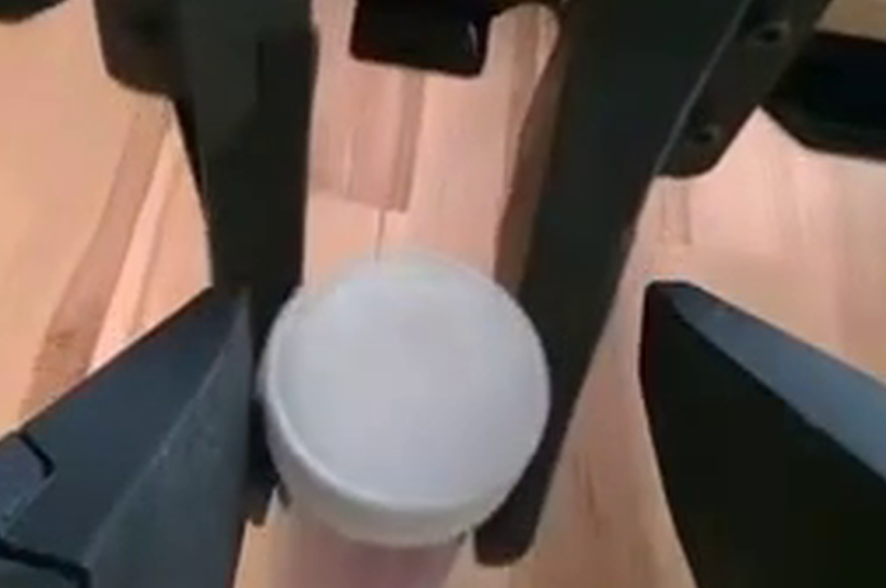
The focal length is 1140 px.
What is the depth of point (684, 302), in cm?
10.1
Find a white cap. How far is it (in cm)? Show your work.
Position in the image: (400, 376)
Edge pixels: (404, 253), (404, 544)
Span in pixels = 544 - 253 = 291 px
Physical span ~ 2.5 cm
Distance from the camera = focal length * physical span / span in pixels = 1140 * 2.5 / 291 = 9.8 cm
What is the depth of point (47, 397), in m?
0.34
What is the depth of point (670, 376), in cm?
9.9
